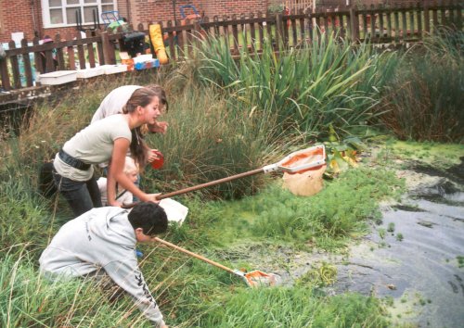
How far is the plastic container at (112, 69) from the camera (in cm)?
1010.5
